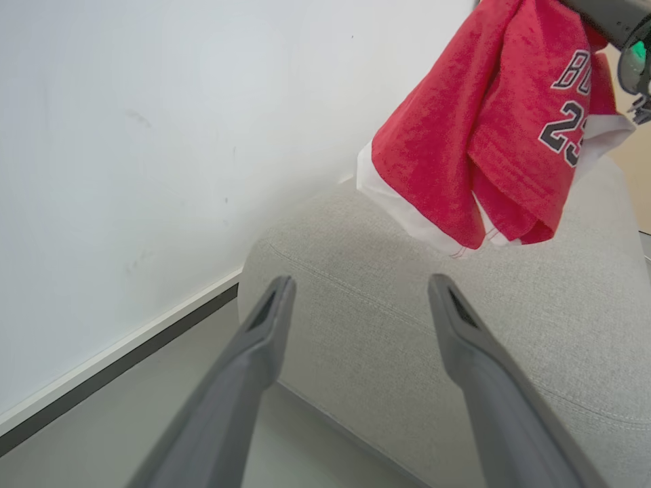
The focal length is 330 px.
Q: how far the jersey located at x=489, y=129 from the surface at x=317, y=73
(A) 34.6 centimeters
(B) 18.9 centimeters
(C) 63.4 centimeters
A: C
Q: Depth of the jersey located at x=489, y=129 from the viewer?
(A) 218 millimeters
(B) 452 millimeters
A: A
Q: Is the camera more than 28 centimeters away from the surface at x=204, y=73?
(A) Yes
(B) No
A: A
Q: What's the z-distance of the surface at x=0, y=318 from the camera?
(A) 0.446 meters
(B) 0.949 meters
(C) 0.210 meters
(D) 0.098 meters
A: A
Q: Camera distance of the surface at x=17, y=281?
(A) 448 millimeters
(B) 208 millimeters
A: A
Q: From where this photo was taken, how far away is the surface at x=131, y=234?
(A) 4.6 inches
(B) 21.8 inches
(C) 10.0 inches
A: B
